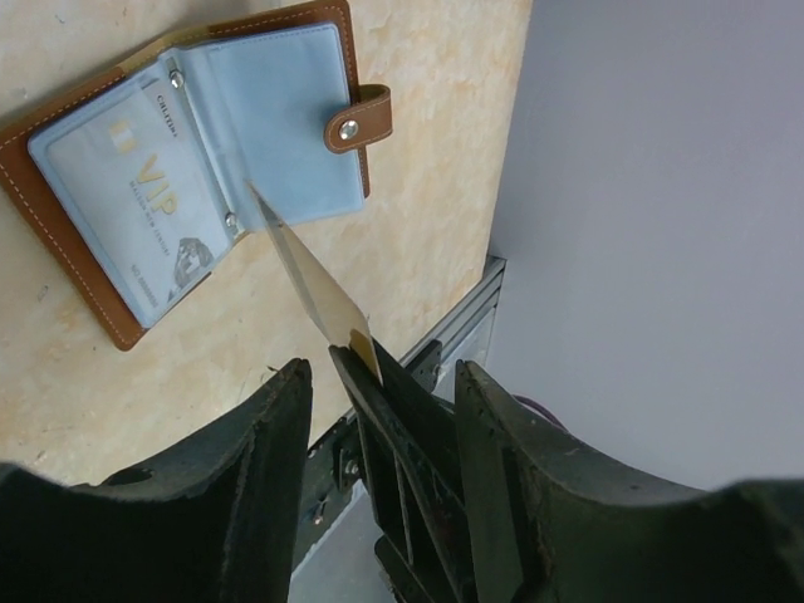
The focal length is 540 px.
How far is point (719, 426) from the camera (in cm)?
71.3
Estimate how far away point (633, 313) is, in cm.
70.9
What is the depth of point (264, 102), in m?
0.230
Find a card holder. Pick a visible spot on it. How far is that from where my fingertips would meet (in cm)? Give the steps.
Where the fingertips would meet: pixel (382, 372), depth ~ 14.9 cm
Card holder: pixel (238, 106), depth ~ 23.0 cm
Forward = object depth - fingertip depth = 23.0 - 14.9 = 8.1 cm
Right of the fingertips ~ -6.1 cm
Down from the fingertips ~ -10.2 cm
Straight-line distance = sqrt(forward**2 + right**2 + down**2) = sqrt(8.1**2 + (-6.1)**2 + (-10.2)**2) = 14.4 cm
